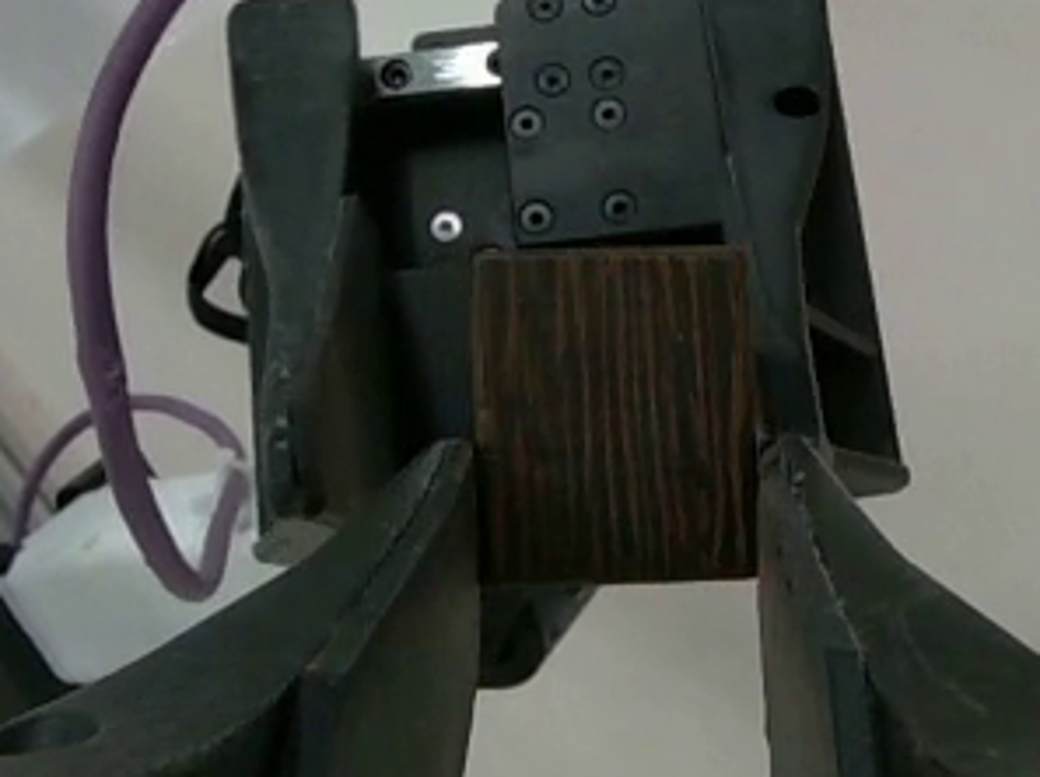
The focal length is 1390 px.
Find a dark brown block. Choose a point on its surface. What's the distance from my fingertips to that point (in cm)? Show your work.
Where the fingertips would meet: pixel (623, 472), depth: about 14.9 cm
Dark brown block: pixel (614, 390), depth: about 14.9 cm
Forward = object depth - fingertip depth = 14.9 - 14.9 = 0.0 cm
Right of the fingertips: about -0.1 cm
Down from the fingertips: about -0.9 cm
Total distance = sqrt(forward^2 + right^2 + down^2) = sqrt(0.0^2 + (-0.1)^2 + (-0.9)^2) = 0.9 cm
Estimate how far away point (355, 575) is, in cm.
10.4
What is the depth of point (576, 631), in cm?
80.1
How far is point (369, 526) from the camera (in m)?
0.12
